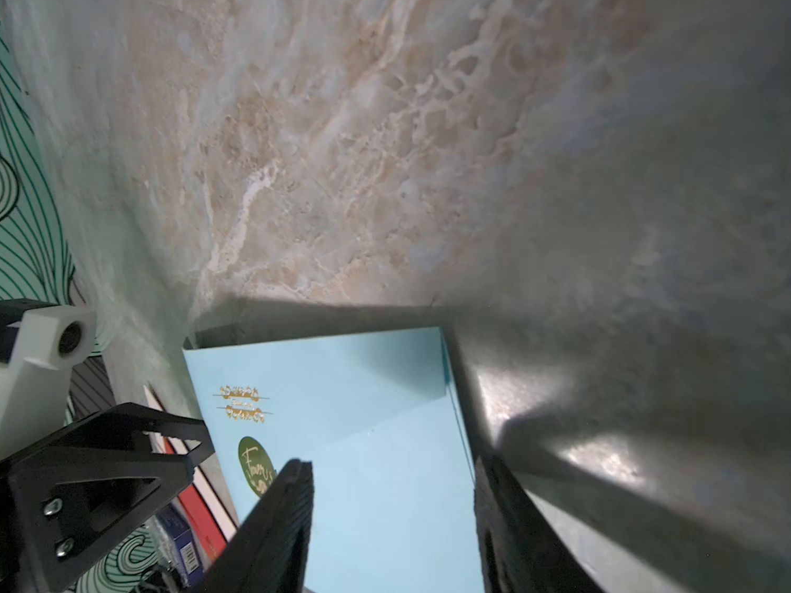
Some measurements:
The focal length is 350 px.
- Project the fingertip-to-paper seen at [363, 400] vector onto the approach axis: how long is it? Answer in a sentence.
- The paper seen at [363, 400] is 28mm ahead.
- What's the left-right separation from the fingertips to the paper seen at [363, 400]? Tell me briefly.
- About 8mm to the left, I think.
